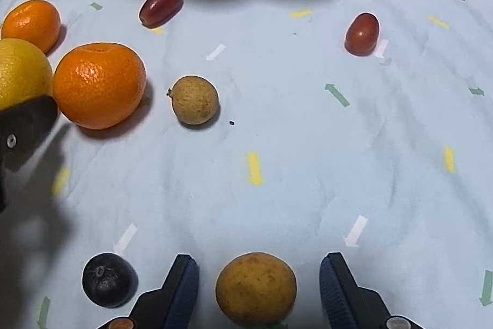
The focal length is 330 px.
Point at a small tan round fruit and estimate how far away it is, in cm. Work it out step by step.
Pixel: (254, 291)
Edges: (215, 289), (296, 289)
Size in the image = 296 - 215 = 81 px
True size: about 2.7 cm
Depth = focal length * true size / size in the image = 330 * 2.7 / 81 = 11.0 cm
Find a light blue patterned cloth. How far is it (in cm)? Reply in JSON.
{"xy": [456, 172], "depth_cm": 14.0}
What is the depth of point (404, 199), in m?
0.14
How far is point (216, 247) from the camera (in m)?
0.13
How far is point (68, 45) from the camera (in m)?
0.19
